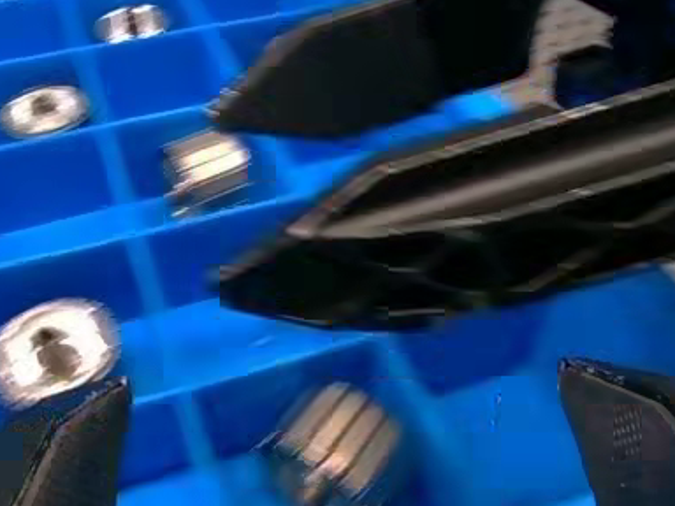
Estimate depth: the point at (301, 169). ~25.9 cm
Estimate how far from the lens the point at (178, 413) is. ~16.9 cm
camera to the point at (436, 232) distance pls ~10.0 cm
